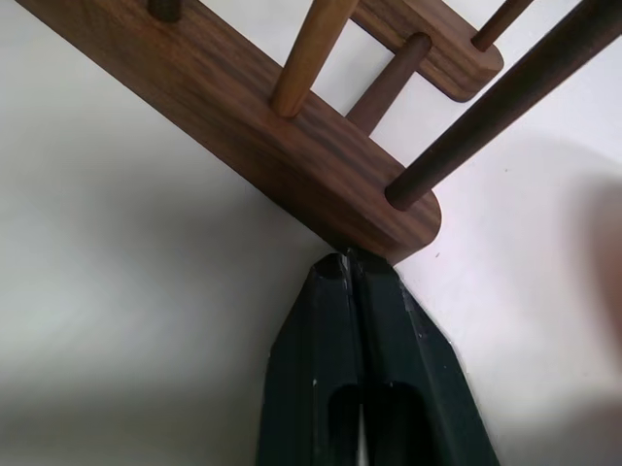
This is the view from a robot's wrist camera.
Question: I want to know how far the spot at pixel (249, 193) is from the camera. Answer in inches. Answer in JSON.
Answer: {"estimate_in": 4.2}

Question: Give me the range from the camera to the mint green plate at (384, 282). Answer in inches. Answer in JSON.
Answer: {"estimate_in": null}

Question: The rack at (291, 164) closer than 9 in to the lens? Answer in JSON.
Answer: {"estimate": true}

